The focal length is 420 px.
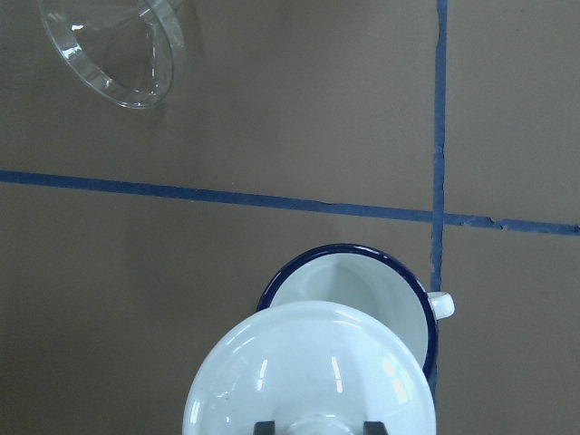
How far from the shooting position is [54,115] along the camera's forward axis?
1.171ft

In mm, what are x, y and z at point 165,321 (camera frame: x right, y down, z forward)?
(-102, 83, 343)

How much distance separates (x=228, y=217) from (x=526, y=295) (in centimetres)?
26.6

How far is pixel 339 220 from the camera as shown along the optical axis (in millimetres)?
361

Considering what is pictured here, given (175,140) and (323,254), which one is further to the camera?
(175,140)

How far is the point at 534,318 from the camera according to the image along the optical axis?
14.25 inches

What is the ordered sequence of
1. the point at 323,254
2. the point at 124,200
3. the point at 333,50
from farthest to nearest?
the point at 333,50, the point at 124,200, the point at 323,254

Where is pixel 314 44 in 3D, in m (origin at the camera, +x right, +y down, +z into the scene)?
(0.022, -0.157, 0.379)

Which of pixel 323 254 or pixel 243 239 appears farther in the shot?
pixel 243 239

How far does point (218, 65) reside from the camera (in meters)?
0.371

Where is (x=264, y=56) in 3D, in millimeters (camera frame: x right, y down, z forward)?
(-23, -145, 375)

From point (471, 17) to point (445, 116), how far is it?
0.331ft

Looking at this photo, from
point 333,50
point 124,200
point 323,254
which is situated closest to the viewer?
point 323,254

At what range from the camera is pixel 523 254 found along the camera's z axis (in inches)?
14.48

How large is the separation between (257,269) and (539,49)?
0.331 meters

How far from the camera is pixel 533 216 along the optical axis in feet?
1.222

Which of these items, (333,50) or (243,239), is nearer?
(243,239)

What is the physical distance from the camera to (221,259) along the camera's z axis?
1.153 ft

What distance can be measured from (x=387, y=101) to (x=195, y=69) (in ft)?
0.566

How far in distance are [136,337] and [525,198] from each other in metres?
0.354

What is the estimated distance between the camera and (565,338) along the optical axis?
1.187 feet

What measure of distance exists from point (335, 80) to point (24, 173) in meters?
0.278

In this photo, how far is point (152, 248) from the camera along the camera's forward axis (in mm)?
349
